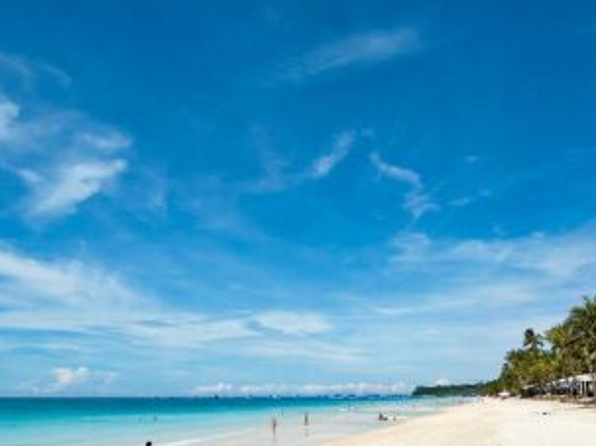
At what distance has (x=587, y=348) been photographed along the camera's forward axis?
53.5 meters

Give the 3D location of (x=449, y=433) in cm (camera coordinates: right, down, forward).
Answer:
(777, 1080, 2945)

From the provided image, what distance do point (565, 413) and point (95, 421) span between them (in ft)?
170

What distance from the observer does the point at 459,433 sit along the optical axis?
2835cm

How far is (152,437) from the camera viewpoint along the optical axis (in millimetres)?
40774

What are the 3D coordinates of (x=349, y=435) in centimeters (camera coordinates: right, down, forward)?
(343, 1419, 3865)

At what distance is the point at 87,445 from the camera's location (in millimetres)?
33715

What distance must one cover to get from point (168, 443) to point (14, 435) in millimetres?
15497

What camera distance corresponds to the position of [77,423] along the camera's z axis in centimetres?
6242

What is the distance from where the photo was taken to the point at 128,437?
133 feet

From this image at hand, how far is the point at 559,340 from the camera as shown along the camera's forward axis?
66852 mm

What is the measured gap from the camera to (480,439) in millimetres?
22875

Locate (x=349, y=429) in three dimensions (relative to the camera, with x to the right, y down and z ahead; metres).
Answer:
(4.12, 16.56, 46.45)

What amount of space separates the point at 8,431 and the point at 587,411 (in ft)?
145

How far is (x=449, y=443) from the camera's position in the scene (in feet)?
75.4
